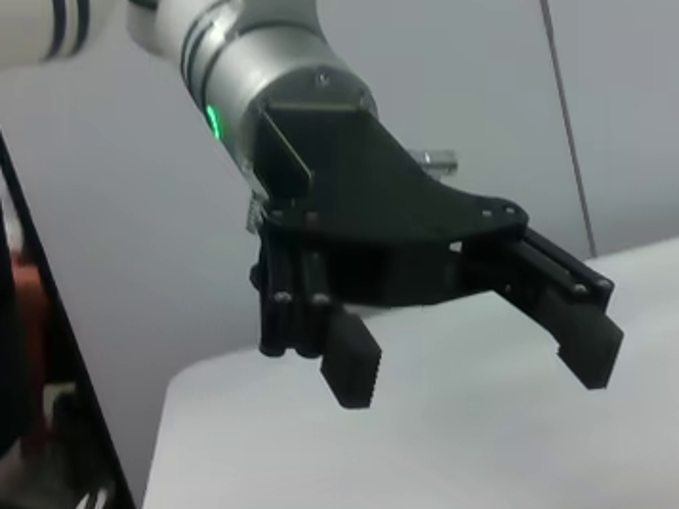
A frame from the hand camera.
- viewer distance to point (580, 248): 85.1 centimeters
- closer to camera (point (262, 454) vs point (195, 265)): point (262, 454)
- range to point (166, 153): 81.8 centimeters
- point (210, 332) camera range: 87.1 centimeters
